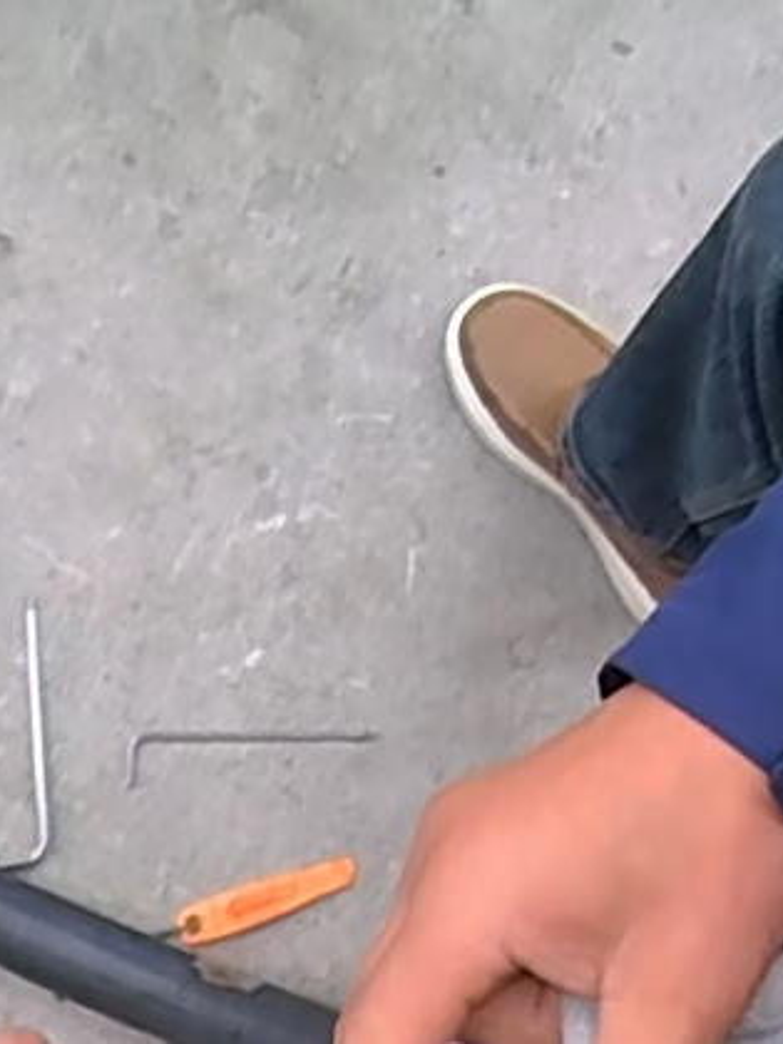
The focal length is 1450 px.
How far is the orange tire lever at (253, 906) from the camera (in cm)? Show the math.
Endpoints: (175, 932), (356, 869)
True size ≈ 11.8 cm
Size in pixels = √((356 − 175)² + (932 − 869)²) = 192 px
Depth = focal length × true size / size in pixels = 1450 × 11.8 / 192 = 89.1 cm
